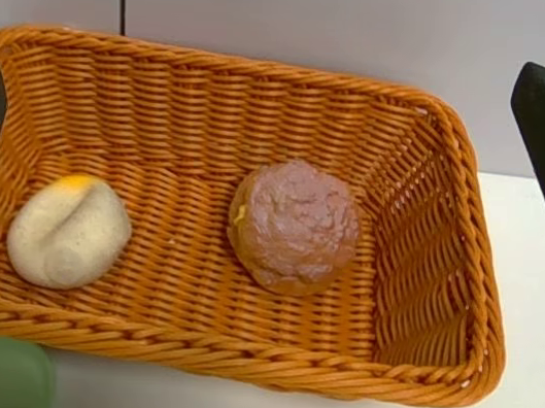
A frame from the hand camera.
> Would the pale bun at (69, 230) go between two walls 0.04 m apart? Answer yes or no.
No
> The pale bun at (69, 230) — depth in meters?
0.360
> depth of the pink-topped bun at (296, 224)
In meters, please.
0.356
> How wide must the gripper open to fit around the pink-topped bun at (296, 224) in meters?
0.072
